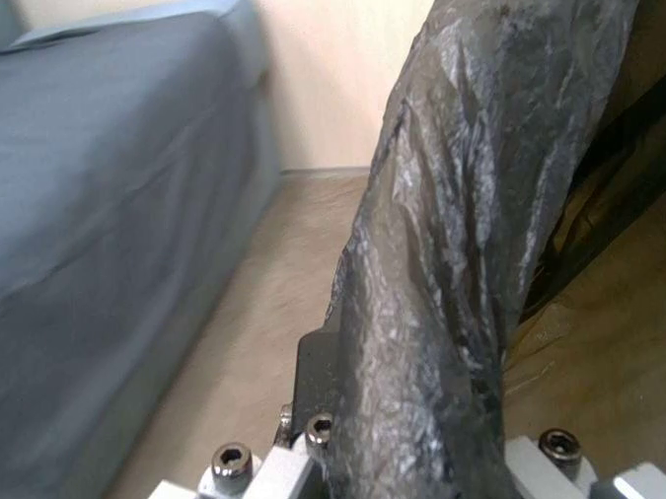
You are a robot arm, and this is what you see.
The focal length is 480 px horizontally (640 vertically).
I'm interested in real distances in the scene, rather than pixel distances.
[request] How far do you reckon pixel (164, 350) is from pixel (70, 404)?
[reply] approx. 16.3 centimetres
[request] Could you tell me how far apart pixel (129, 145) and pixel (221, 422) really are?
[reply] approx. 26.9 centimetres
[request] What distance is there between pixel (100, 243) and pixel (37, 50)?
[reply] approx. 49.7 centimetres
